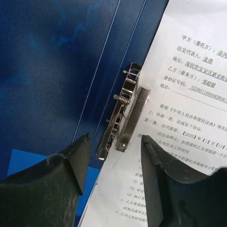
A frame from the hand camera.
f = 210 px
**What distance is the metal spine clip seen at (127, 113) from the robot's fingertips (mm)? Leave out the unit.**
49

